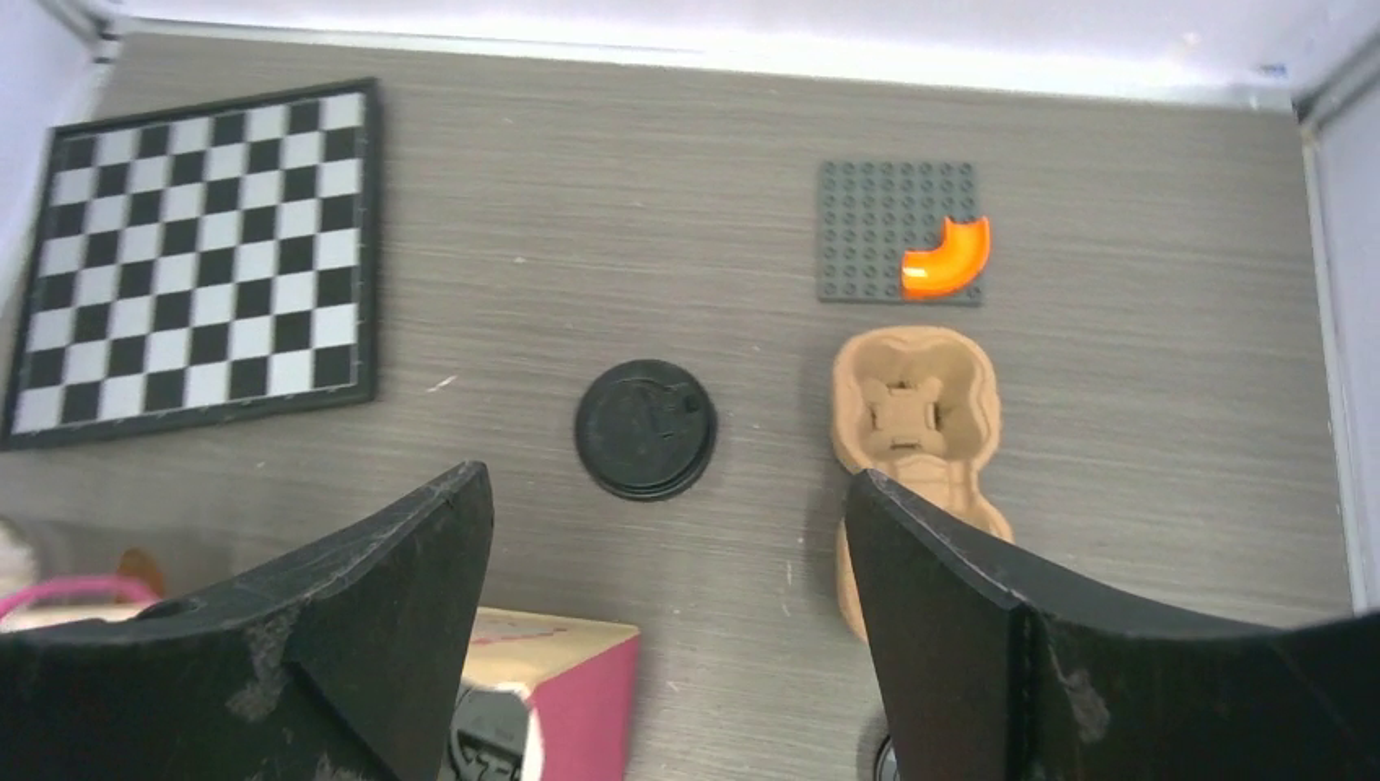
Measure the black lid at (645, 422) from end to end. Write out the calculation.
Real span ~ 8.6 cm
Opposite edges: (645, 360), (645, 500)
Apparent span = 500 - 360 = 140 px
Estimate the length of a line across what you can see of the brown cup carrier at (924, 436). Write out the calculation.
Real span ~ 10.7 cm
Opposite edges: (834, 444), (1000, 430)
Apparent span = sqrt((1000 - 834)**2 + (444 - 430)**2) = 167 px
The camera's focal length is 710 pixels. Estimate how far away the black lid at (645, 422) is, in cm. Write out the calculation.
Depth = focal length * real span / apparent span = 710 * 8.6 / 140 = 43.6 cm
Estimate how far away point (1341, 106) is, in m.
0.576
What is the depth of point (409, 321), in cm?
59.4
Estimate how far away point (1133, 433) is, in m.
0.522
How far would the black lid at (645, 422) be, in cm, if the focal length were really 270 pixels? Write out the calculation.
Depth = focal length * real span / apparent span = 270 * 8.6 / 140 = 16.6 cm
